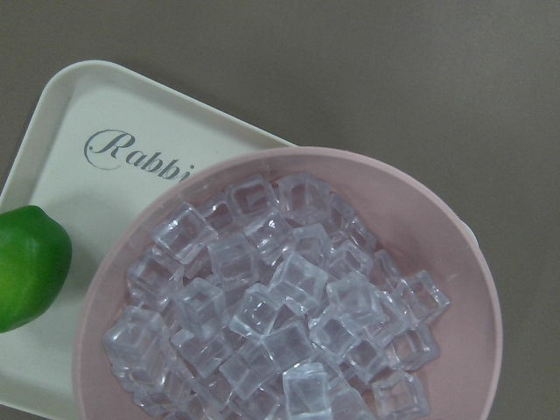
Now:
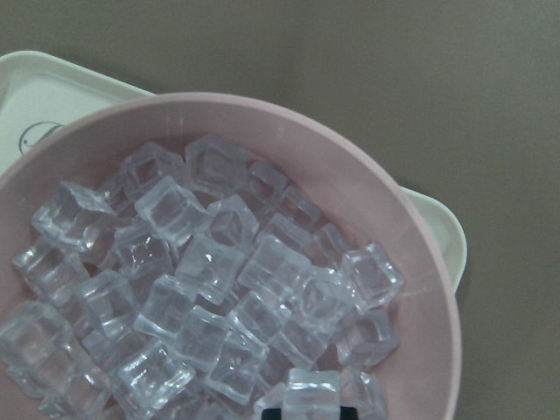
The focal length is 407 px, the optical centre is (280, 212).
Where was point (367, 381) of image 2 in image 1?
[410, 379]
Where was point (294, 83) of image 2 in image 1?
[350, 114]
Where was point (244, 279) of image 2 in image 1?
[325, 296]
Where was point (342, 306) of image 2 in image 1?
[396, 320]
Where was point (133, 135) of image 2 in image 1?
[251, 171]
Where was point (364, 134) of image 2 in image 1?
[405, 165]
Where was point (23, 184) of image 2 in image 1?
[159, 210]
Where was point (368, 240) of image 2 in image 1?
[418, 265]
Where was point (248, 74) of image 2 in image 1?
[310, 101]
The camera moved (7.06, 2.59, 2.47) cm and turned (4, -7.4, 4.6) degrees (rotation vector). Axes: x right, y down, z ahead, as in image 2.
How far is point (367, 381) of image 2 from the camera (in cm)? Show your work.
In image 1: (410, 379)
Lens distortion: small
Without the rotation = (410, 379) rotated by (-4, 7.4, -4.6) degrees = (492, 409)
Disparity in x = 492 - 367 = 125 px
Pixels from centre = 492 - 280 = 212 px
Depth = (focal length * move right - pixels from centre * move ahead) / disparity = (407 * 7.06 - 212 * 2.47) / 125 = (2873.42 - 523.64) / 125 = 2349.78 / 125 = 18.8 cm
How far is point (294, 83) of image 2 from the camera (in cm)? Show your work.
In image 1: (350, 114)
Lens distortion: small
Without the rotation = (350, 114) rotated by (-4, 7.4, -4.6) degrees = (397, 134)
Disparity in x = 397 - 294 = 103 px
Pixels from centre = 397 - 280 = 117 px
Depth = (focal length * move right - pixels from centre * move ahead) / disparity = (407 * 7.06 - 117 * 2.47) / 103 = (2873.42 - 288.99) / 103 = 2584.43 / 103 = 25.1 cm
